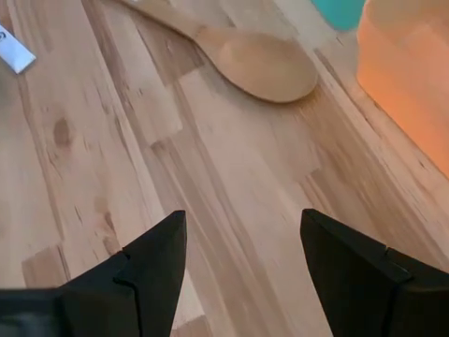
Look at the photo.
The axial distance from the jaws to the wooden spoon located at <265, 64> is 183 millimetres.
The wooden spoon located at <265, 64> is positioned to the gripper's right.
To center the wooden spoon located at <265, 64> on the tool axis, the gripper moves 28 millimetres to the right and 49 millimetres up.
